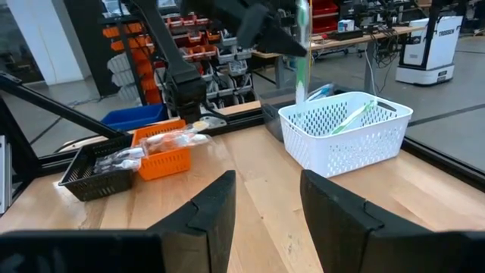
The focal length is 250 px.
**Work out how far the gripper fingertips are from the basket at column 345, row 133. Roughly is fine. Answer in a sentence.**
I'd put it at 11 inches.

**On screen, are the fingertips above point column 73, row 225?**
Yes.

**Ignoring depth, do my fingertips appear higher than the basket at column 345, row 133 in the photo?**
No.

